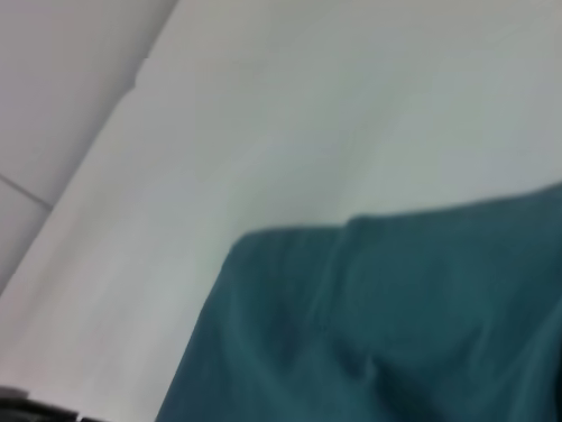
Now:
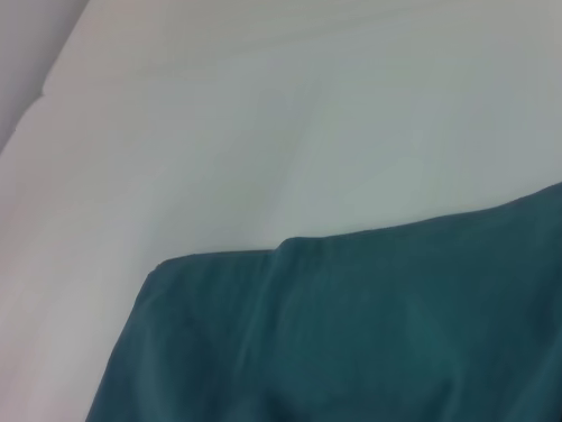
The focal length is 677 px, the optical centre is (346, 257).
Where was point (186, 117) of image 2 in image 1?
[266, 110]
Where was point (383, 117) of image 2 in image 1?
[439, 114]
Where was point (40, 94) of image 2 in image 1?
[132, 85]
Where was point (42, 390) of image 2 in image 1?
[138, 340]
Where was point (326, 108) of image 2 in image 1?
[391, 105]
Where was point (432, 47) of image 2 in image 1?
[485, 54]
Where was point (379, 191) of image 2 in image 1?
[434, 178]
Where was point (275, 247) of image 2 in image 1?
[342, 224]
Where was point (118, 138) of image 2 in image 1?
[204, 127]
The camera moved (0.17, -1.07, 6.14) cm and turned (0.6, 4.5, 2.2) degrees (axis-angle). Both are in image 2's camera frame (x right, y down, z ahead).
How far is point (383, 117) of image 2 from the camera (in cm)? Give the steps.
Match in image 1: (439, 114)
Lens distortion: small
With the camera's turn undone = (439, 114) rotated by (-0.6, -4.5, -2.2) degrees = (380, 120)
Disparity in x = 380 − 383 = -3 px, too small to triangulate
Depth ≈ 36.7 cm
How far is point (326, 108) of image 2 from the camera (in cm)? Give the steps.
Match in image 1: (391, 105)
Lens distortion: small
With the camera's turn undone = (391, 105) rotated by (-0.6, -4.5, -2.2) degrees = (332, 112)
Disparity in x = 332 − 326 = 6 px, too small to triangulate
Depth ≈ 40.2 cm
